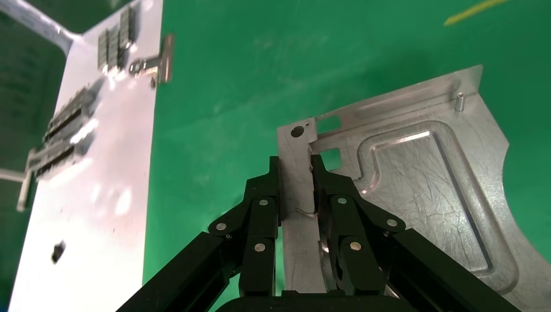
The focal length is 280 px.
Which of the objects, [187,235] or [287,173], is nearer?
[287,173]

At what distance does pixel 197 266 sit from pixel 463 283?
7.9 centimetres

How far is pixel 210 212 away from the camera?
0.804ft

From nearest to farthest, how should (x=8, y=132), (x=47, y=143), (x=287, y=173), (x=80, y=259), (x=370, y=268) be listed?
(x=370, y=268) < (x=287, y=173) < (x=80, y=259) < (x=47, y=143) < (x=8, y=132)

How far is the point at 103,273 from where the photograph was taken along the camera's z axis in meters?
0.44

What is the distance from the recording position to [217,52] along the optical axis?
307mm

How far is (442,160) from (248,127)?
15.5cm

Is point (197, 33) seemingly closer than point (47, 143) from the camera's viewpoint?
Yes

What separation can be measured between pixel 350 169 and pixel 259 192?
72mm

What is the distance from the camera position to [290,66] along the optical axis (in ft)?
0.84

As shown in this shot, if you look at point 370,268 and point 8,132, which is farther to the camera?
point 8,132

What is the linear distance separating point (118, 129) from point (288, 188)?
1.640ft

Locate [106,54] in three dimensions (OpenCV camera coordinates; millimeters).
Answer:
(-376, -232, 621)

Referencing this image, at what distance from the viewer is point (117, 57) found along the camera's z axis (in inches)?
23.56

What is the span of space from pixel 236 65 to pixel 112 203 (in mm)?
351

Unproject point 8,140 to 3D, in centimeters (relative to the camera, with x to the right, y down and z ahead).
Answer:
(-210.6, -14.7, 220.3)

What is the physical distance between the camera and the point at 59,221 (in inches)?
21.02

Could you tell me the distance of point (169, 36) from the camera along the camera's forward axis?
14.03 inches

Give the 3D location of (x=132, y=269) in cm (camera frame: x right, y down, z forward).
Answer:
(-21.3, 16.3, 41.6)

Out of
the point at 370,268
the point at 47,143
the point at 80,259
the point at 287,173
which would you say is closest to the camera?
the point at 370,268

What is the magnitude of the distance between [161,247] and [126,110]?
1.259 ft

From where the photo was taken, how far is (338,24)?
0.25 meters

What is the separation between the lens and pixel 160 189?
0.28 m
